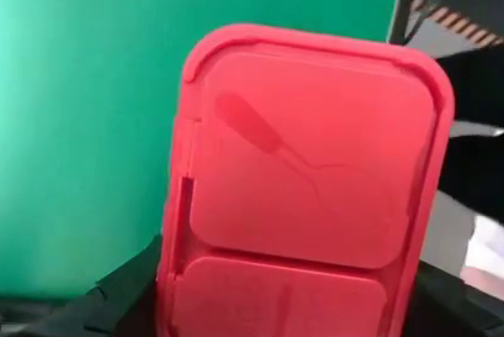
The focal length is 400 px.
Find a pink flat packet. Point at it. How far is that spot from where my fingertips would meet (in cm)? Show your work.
Where the fingertips would meet: at (263, 255), depth ~ 11.0 cm
Pink flat packet: at (303, 200), depth ~ 7.1 cm
Ahead = object depth - fingertip depth = 7.1 - 11.0 = -3.9 cm
Right of the fingertips ~ 0.4 cm
Down from the fingertips ~ -1.6 cm
Straight-line distance = sqrt(ahead**2 + right**2 + down**2) = sqrt((-3.9)**2 + 0.4**2 + (-1.6)**2) = 4.2 cm
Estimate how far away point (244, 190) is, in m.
0.072
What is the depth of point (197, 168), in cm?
7.2
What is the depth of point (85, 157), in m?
0.334
